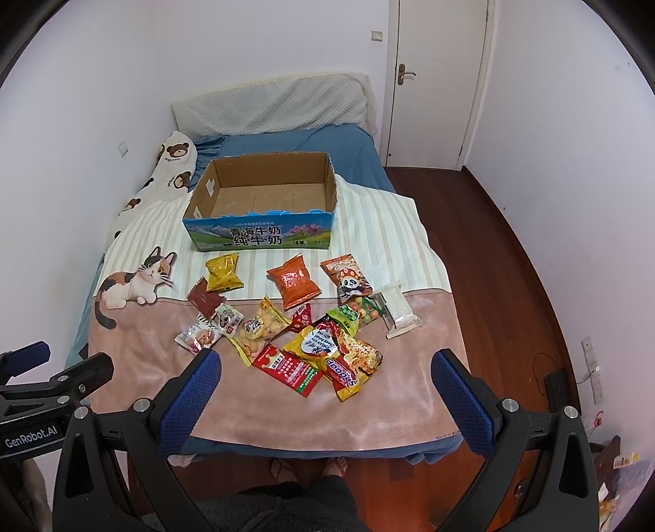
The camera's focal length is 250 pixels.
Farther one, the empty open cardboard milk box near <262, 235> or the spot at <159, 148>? spot at <159, 148>
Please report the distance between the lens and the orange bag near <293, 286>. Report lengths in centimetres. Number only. 54.9
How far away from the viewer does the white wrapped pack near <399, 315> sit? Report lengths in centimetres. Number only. 51.1
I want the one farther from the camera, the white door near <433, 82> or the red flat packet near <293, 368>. white door
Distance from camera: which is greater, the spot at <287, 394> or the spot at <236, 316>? spot at <236, 316>
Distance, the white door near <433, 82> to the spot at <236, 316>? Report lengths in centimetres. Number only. 236.7
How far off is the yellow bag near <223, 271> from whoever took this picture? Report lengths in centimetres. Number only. 55.8
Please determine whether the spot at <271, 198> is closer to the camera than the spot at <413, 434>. no
